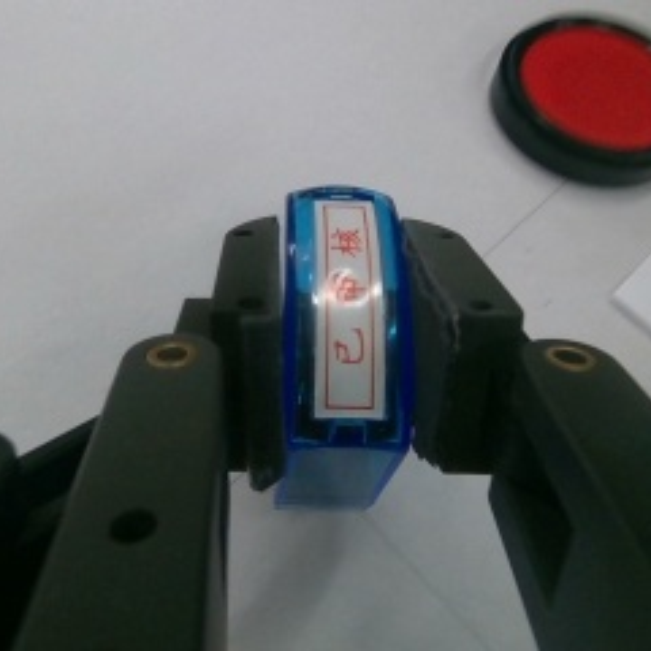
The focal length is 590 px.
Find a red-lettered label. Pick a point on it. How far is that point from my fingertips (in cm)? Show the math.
Where the fingertips would meet: pixel (324, 300), depth ~ 10.8 cm
Red-lettered label: pixel (351, 329), depth ~ 9.7 cm
Ahead = object depth - fingertip depth = 9.7 - 10.8 = -1.1 cm
Right of the fingertips ~ 0.4 cm
Down from the fingertips ~ 0.5 cm
Total distance = sqrt(ahead**2 + right**2 + down**2) = sqrt((-1.1)**2 + 0.4**2 + 0.5**2) = 1.3 cm
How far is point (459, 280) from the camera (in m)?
0.093
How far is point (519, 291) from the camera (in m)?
0.175
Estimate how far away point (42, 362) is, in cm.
15.6
